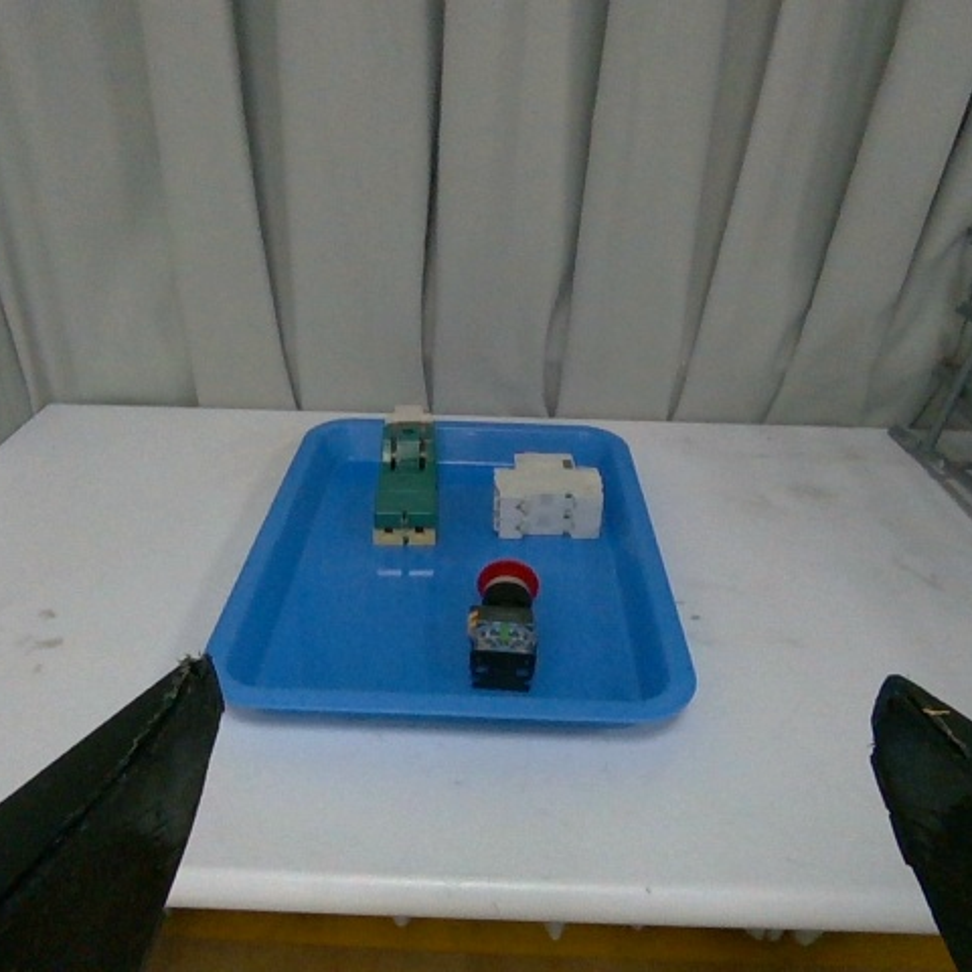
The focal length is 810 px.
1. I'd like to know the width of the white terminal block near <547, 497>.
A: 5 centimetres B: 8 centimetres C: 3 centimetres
B: 8 centimetres
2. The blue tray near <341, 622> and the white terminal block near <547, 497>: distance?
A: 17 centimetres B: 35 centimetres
A: 17 centimetres
